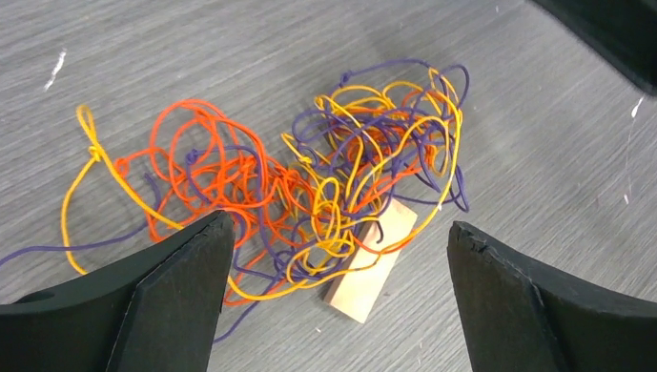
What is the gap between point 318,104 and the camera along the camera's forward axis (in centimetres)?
25.9

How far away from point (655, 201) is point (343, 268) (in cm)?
30.2

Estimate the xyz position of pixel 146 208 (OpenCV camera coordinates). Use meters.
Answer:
(-0.093, 0.011, 0.215)

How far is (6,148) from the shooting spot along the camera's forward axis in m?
0.211

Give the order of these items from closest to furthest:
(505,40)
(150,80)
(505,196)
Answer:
(150,80)
(505,196)
(505,40)

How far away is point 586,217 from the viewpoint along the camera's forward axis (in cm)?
32.0

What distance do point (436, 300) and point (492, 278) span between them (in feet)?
0.584

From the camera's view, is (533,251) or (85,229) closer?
(85,229)

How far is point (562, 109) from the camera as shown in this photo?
1.079 ft

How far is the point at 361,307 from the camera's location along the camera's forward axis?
0.786 feet

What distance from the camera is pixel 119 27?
0.235 meters

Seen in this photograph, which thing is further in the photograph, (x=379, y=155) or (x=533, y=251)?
(x=533, y=251)

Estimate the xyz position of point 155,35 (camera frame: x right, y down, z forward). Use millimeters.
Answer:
(-100, -87, 241)

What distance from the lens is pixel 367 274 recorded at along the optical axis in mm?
244

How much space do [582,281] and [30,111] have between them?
253mm

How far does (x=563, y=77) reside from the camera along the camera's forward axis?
33.5cm

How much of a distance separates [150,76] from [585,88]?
339 millimetres

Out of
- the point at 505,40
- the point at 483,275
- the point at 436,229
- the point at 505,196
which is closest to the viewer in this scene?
the point at 483,275

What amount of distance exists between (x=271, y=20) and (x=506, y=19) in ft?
0.638

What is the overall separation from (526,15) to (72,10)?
327mm

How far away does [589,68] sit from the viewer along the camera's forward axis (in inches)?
13.64

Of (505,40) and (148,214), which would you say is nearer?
(148,214)

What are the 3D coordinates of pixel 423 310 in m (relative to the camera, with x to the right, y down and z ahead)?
(0.062, 0.081, 0.266)
